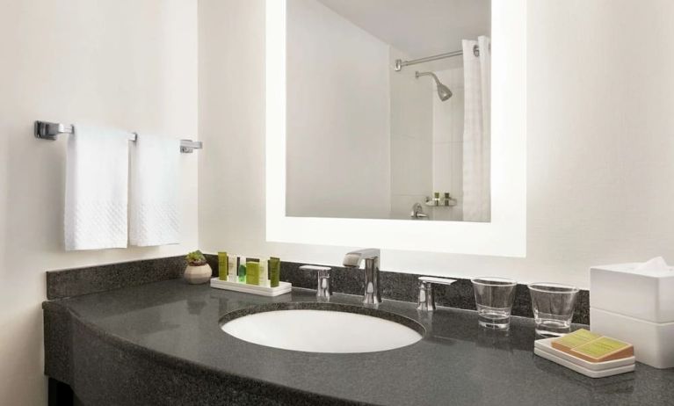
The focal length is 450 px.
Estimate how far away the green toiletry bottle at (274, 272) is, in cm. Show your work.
Opposite edges: (274, 256), (274, 287)
Physical span: about 9.2 cm
Span in pixels = 287 - 256 = 31 px
Distance from the camera = focal length * physical span / span in pixels = 450 * 9.2 / 31 = 133.5 cm
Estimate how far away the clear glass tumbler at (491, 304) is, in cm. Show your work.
Opposite edges: (494, 277), (494, 329)
Physical span: about 11.7 cm
Span in pixels = 329 - 277 = 52 px
Distance from the camera = focal length * physical span / span in pixels = 450 * 11.7 / 52 = 101.2 cm
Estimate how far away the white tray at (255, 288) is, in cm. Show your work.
Opposite edges: (209, 285), (291, 290)
Physical span: about 25.4 cm
Span in pixels = sqrt((291 - 209)^2 + (290 - 285)^2) = 82 px
Distance from the camera = focal length * physical span / span in pixels = 450 * 25.4 / 82 = 139.4 cm
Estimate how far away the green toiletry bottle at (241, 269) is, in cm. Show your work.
Opposite edges: (242, 256), (241, 282)
Physical span: about 8.4 cm
Span in pixels = sqrt((242 - 241)^2 + (282 - 256)^2) = 26 px
Distance from the camera = focal length * physical span / span in pixels = 450 * 8.4 / 26 = 145.4 cm
